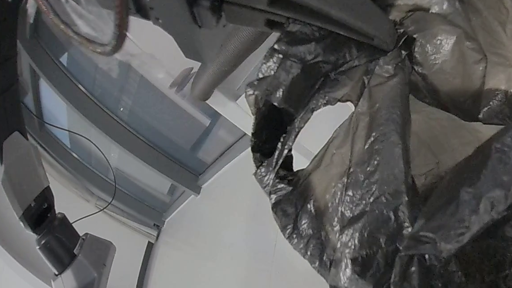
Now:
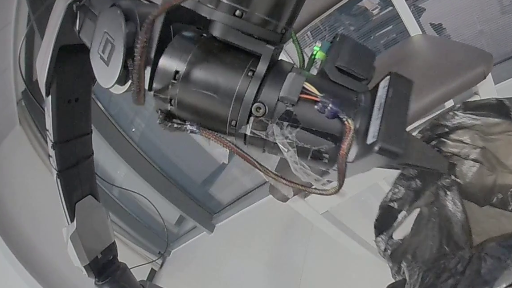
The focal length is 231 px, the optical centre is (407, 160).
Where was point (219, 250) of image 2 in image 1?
[204, 211]
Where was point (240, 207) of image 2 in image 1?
[223, 164]
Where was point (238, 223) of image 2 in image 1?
[222, 181]
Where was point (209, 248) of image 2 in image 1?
[196, 211]
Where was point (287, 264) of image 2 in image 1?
[265, 215]
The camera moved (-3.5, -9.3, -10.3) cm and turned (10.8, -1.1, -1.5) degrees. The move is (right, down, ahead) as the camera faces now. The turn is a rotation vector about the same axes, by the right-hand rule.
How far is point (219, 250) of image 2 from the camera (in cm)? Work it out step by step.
Match in image 1: (204, 211)
Lens distortion: too large to triangulate
Depth by eye ≈ 123.4 cm
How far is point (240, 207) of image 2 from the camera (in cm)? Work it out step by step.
Match in image 1: (223, 164)
Lens distortion: too large to triangulate
Depth by eye ≈ 143.8 cm
